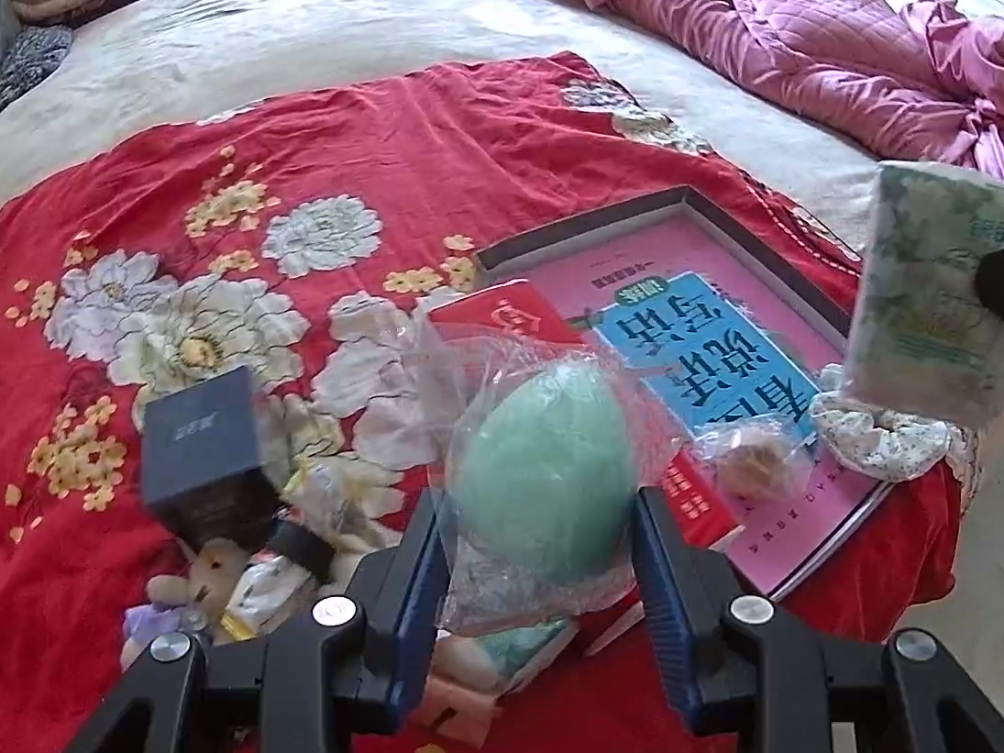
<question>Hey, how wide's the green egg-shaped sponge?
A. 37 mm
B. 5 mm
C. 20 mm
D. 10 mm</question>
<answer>A</answer>
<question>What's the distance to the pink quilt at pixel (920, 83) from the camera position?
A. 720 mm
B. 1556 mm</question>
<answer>A</answer>
